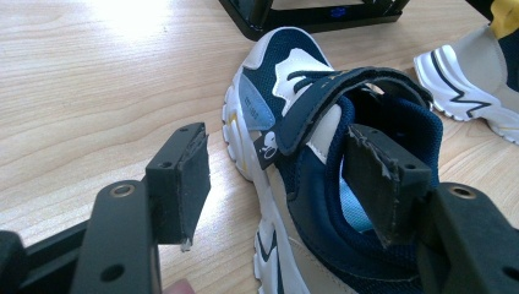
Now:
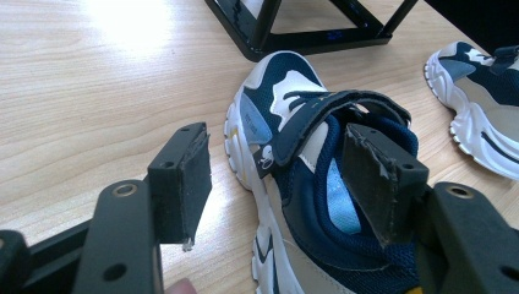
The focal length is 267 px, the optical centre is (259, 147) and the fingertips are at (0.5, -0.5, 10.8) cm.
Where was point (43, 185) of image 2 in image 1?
[20, 179]
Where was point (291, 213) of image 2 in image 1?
[298, 210]
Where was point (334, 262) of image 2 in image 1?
[349, 269]
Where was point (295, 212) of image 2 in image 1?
[303, 208]
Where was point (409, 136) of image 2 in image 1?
[433, 120]
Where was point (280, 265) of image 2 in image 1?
[286, 265]
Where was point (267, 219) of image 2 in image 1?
[270, 214]
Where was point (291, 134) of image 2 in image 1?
[297, 120]
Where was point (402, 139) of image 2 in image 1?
[424, 123]
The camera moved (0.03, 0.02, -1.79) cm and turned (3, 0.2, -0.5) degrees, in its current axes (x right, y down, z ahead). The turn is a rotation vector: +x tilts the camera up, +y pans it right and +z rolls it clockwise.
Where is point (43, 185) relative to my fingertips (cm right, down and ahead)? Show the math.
Same point in image 1: (20, 179)
Lens distortion: small
Corrected for the turn = (20, 179) rotated by (-3, -0.2, 0.5) degrees = (16, 191)
Shift in x = 16 - 43 = -27 px
Pixels from centre = 16 - 259 = -243 px
Depth = (focal length × move right - pixels from centre × move ahead) / shift = (267 × 0.03 - (-243) × (-1.79)) / (-27) = (8.01 - 434.97) / (-27) = -426.96 / (-27) = 15.8 cm
Right of the camera ≈ -13.0 cm
Down from the camera ≈ 2.3 cm
Offset = (right, down, depth) - fingertips = (-13.0, 2.3, 15.8) - (0.5, -0.5, 10.8) = (-13.5, 2.8, 5.0) cm
Between the fingers? no
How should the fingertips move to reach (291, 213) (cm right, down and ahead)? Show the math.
Same point in image 1: (298, 210)
Lens distortion: small
Corrected for the turn = (298, 210) rotated by (-3, -0.2, 0.5) degrees = (297, 225)
Shift in y = 225 - 213 = 12 px
Pixels from centre = 225 - 147 = 78 px
Depth = (focal length × move down - pixels from centre × move ahead) / shift = (267 × 0.02 - 78 × (-1.79)) / 12 = (5.34 - (-139.62)) / 12 = 144.96 / 12 = 12.1 cm
Right of the camera = (x - centre x) × depth / focal length = (291 - 259) × 12.1 / 267 = 1.5 cm
Down from the camera = (y - centre y) × depth / focal length = (213 - 147) × 12.1 / 267 = 3.0 cm
Offset = (right, down, depth) - fingertips = (1.5, 3.0, 12.1) - (0.5, -0.5, 10.8) = (1.0, 3.5, 1.3) cm
Between the fingers? no
